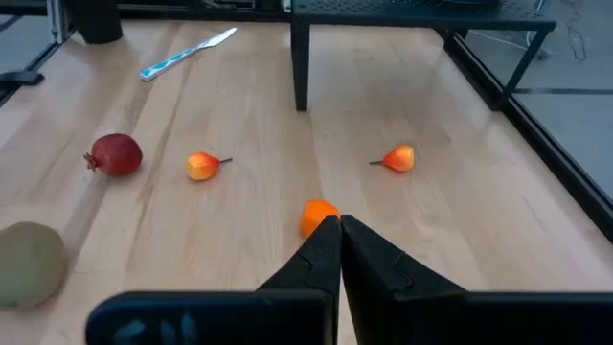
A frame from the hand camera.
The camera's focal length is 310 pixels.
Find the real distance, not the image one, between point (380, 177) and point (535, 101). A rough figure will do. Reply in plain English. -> Measured in 3D, the distance from point (380, 177) to point (535, 101) is 2362 mm.
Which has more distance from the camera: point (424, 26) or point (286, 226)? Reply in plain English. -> Comparing point (424, 26) and point (286, 226), the more distant object is point (424, 26).
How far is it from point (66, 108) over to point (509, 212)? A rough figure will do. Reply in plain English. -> A straight line from point (66, 108) to point (509, 212) would be 583 mm long.
